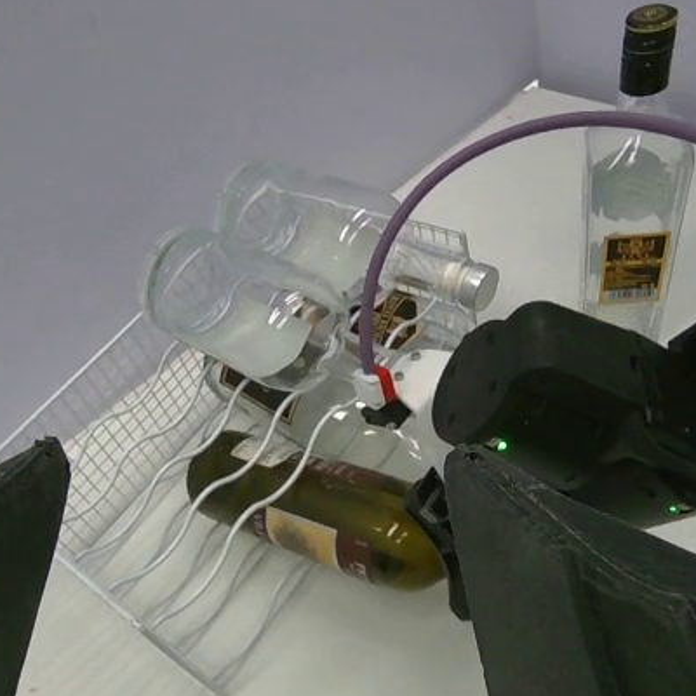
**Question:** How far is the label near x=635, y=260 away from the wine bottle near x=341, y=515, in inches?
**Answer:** ~11.6 in

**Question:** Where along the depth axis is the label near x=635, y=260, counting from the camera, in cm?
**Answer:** ~51.2 cm

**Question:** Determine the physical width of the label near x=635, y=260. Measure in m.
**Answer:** ~0.046 m

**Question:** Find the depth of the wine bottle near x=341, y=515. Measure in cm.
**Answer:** ~46.5 cm

